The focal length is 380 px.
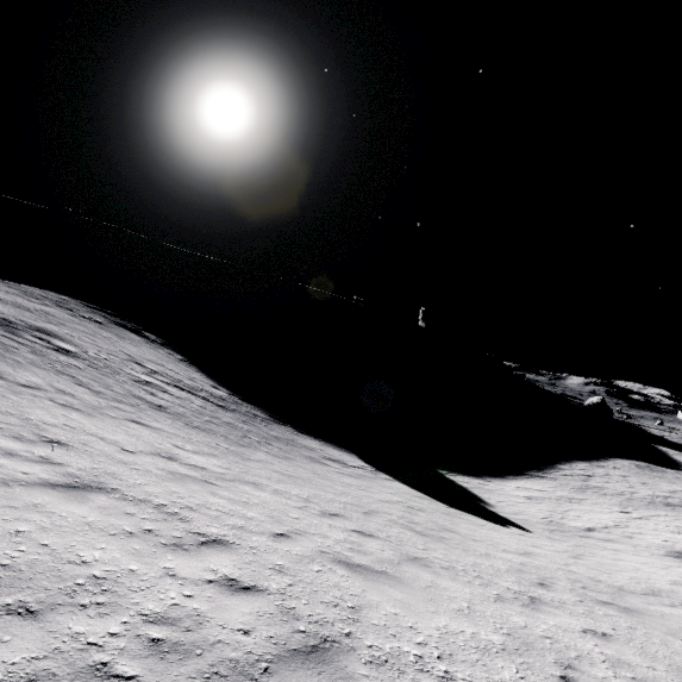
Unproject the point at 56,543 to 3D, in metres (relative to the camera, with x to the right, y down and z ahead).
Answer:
(-2.94, 2.10, 4.01)

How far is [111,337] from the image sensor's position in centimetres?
2370

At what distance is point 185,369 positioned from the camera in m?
24.5

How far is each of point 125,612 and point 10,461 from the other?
3.91 meters

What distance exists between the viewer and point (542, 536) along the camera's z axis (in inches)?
535

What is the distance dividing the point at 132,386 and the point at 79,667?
47.3ft

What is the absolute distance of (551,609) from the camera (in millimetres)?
6686

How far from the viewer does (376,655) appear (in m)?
3.89

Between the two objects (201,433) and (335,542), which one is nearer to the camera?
(335,542)

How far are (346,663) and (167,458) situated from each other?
21.5 ft

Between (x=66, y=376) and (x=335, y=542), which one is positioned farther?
(x=66, y=376)

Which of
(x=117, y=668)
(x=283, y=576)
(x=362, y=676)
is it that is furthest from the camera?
(x=283, y=576)

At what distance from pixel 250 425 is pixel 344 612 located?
14262 mm

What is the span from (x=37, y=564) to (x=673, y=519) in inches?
1037

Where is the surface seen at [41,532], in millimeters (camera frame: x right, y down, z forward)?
(-3181, 2042, 4111)

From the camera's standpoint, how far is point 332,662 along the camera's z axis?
3.57 m

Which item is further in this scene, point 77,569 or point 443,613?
point 443,613

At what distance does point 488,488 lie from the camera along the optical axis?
2088cm

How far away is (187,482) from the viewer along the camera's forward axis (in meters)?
7.48

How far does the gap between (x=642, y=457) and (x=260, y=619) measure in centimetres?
5273

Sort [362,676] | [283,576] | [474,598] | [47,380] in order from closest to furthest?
[362,676], [283,576], [474,598], [47,380]

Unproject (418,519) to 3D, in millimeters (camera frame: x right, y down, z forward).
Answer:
(2249, 5198, 11093)

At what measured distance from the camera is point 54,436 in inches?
292
